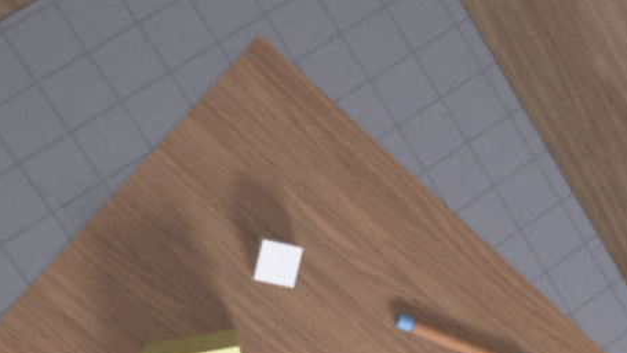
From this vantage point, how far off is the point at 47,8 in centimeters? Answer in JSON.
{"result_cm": 41.3}
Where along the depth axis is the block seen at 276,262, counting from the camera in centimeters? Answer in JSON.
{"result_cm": 40.8}
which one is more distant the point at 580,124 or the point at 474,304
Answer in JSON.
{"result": "point at 580,124"}
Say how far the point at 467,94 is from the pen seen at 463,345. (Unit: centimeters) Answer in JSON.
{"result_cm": 15.3}
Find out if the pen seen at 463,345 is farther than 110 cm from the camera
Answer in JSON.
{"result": false}
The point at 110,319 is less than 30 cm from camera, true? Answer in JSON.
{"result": false}
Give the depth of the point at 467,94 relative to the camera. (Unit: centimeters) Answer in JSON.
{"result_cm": 44.6}
